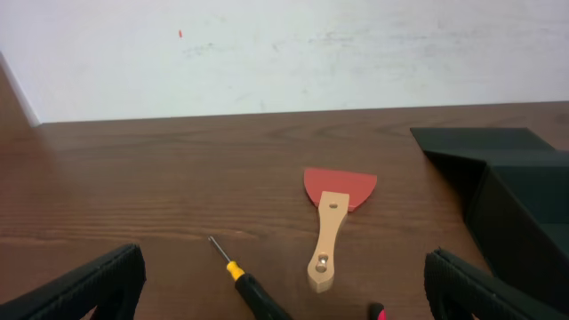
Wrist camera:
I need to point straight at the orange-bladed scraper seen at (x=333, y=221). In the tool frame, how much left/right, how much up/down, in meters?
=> right: 0.052, then down: 0.126
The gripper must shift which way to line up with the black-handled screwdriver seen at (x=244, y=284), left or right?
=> left
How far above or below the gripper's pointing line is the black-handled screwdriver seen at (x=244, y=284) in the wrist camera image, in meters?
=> down: 0.140
